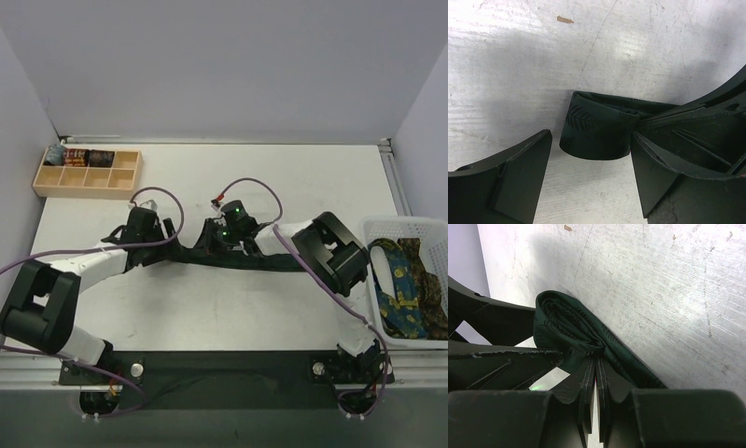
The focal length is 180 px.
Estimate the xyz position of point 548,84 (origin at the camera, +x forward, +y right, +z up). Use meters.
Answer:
(0.141, -0.037, 0.023)

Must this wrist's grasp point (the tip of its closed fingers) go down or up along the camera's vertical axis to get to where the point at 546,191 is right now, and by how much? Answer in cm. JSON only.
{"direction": "down", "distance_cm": 5.5}

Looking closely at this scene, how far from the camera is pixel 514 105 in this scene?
0.445 feet

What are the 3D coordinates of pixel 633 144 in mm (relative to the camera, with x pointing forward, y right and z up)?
(137, 28, -23)

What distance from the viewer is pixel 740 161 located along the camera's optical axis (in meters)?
0.130

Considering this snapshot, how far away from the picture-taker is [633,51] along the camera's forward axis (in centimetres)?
16.3

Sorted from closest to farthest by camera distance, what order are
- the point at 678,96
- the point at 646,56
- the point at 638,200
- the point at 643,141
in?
the point at 643,141, the point at 646,56, the point at 678,96, the point at 638,200

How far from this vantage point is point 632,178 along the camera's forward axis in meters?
0.212

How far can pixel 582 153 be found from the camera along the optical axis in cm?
14.0

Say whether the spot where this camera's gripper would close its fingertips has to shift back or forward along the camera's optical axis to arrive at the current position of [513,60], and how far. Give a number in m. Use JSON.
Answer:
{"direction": "back", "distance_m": 0.023}

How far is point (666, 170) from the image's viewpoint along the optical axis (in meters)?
0.073

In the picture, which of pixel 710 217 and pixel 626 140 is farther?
pixel 626 140

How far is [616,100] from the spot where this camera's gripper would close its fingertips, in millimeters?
41

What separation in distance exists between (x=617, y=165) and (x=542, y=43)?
0.139 metres

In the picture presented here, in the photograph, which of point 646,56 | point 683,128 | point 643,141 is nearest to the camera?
point 643,141

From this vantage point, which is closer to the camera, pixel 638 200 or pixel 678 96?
pixel 678 96

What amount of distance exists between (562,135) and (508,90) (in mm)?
52

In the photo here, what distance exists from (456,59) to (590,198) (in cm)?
17.0

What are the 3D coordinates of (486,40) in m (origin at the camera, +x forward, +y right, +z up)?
(0.117, -0.071, 0.048)

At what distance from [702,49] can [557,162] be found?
19.0 centimetres

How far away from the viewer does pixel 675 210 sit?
0.218 feet

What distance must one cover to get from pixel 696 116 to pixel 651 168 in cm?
7.6

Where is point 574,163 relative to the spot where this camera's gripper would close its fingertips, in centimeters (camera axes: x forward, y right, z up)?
(2.4, -1.5, -3.0)

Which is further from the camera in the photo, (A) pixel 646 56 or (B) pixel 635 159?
(A) pixel 646 56

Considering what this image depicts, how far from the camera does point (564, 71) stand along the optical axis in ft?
0.470

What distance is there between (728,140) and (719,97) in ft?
0.120

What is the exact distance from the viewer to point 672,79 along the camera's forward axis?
0.191 metres
